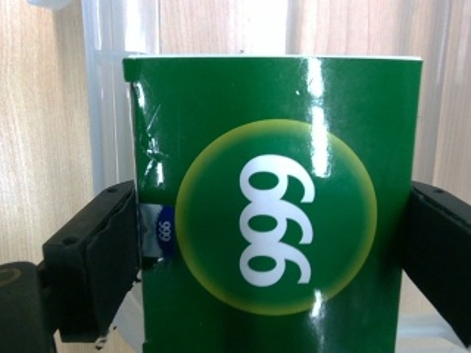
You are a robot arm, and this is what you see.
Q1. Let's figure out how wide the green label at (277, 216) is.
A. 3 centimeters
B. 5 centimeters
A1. B

